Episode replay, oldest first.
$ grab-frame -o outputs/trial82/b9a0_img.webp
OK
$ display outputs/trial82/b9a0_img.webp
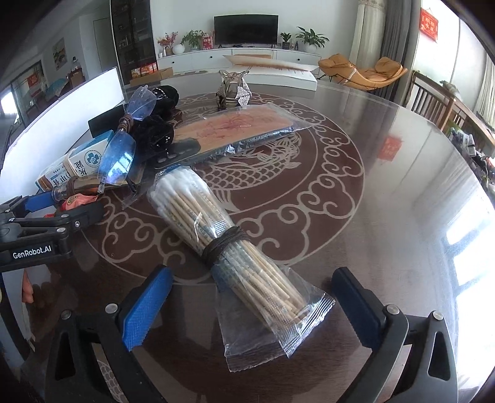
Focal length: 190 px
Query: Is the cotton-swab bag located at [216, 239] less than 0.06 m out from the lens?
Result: no
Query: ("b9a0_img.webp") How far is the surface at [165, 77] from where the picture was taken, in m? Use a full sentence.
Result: In camera coordinates, the surface at [165, 77] has a depth of 2.051 m.
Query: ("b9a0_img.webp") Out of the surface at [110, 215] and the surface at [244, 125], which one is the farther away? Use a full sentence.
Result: Ranking the surface at [110, 215] and the surface at [244, 125] by depth, the farther comes out as the surface at [244, 125].
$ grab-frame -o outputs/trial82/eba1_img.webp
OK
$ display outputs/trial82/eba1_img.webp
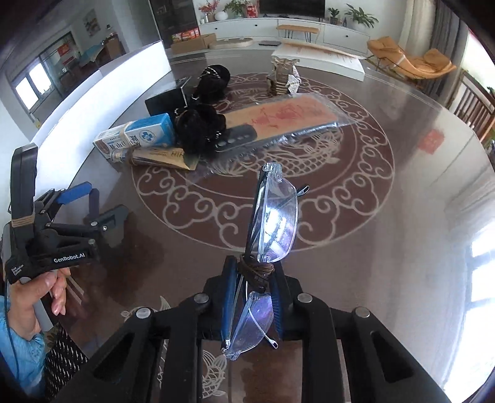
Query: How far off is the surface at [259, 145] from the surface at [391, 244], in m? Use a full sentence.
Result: The surface at [391, 244] and the surface at [259, 145] sit about 0.168 m from each other.
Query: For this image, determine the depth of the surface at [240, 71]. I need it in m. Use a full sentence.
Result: The depth of the surface at [240, 71] is 0.314 m.
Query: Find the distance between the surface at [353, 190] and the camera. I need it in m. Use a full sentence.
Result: The distance from the camera to the surface at [353, 190] is 0.173 m.
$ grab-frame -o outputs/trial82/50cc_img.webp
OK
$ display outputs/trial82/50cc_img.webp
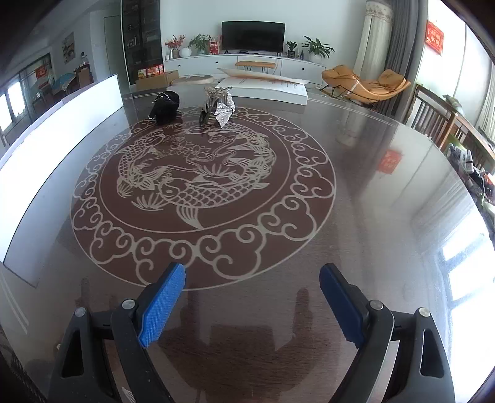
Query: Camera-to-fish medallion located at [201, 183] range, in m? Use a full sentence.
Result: Relative to the camera, the fish medallion located at [201, 183] sits at a depth of 0.193 m.
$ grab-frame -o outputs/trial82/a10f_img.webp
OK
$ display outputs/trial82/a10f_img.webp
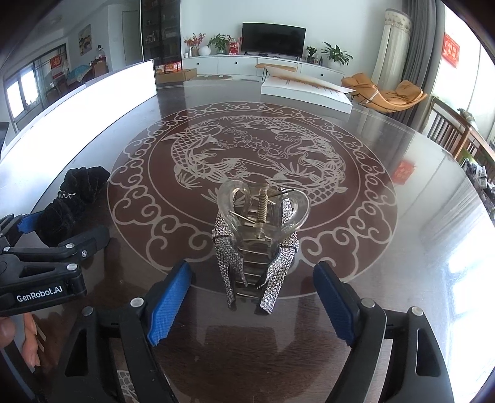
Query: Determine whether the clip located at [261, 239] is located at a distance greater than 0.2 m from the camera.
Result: no
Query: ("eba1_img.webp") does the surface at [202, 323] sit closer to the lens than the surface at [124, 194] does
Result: yes
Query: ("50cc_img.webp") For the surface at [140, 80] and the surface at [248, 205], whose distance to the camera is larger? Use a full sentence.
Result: Between the surface at [140, 80] and the surface at [248, 205], the one lying at greater depth is the surface at [140, 80].
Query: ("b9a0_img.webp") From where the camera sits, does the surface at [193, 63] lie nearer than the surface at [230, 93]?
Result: no
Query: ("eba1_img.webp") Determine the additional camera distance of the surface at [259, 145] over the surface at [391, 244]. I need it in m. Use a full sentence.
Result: With the surface at [391, 244] set to zero depth, the surface at [259, 145] sits at 0.046 m.
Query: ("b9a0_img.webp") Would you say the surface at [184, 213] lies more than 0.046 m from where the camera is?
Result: yes
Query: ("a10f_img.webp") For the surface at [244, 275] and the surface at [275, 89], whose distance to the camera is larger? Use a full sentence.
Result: Out of the surface at [244, 275] and the surface at [275, 89], the one further from the camera is the surface at [275, 89].
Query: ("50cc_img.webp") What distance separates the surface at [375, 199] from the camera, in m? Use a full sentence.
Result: The camera sees the surface at [375, 199] at a depth of 0.193 m.
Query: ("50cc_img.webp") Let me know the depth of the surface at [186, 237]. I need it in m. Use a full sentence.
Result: The distance between the lens and the surface at [186, 237] is 0.153 m.
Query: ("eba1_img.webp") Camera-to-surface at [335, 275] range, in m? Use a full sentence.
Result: In camera coordinates, the surface at [335, 275] has a depth of 0.141 m.
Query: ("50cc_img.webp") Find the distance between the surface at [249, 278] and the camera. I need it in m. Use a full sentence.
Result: The estimated depth of the surface at [249, 278] from the camera is 0.135 m.
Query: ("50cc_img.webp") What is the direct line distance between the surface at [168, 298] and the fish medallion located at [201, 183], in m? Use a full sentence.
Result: Between the surface at [168, 298] and the fish medallion located at [201, 183], the distance is 0.131 m.
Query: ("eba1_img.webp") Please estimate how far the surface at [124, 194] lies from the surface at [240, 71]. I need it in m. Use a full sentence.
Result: The surface at [124, 194] and the surface at [240, 71] sit about 0.321 m from each other.
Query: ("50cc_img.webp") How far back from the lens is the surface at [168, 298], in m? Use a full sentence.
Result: The surface at [168, 298] lies at roughly 0.087 m from the camera.
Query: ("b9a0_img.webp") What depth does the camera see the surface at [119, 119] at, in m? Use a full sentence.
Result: The distance between the lens and the surface at [119, 119] is 0.172 m.
